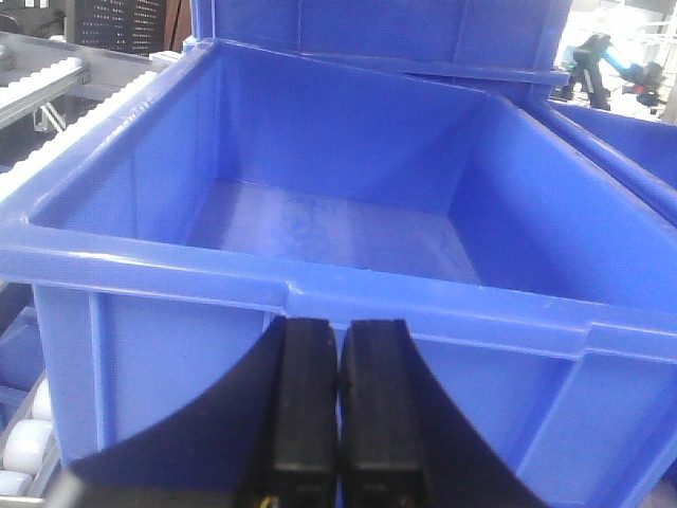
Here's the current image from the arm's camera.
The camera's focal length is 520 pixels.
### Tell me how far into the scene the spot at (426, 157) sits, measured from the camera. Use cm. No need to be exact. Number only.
66

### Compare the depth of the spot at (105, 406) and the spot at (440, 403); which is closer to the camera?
spot at (440, 403)

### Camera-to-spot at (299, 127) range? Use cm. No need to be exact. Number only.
64

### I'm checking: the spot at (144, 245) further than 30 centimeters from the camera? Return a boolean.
false

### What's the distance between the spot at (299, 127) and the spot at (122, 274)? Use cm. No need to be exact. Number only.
47

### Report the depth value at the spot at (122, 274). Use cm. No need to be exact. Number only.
19

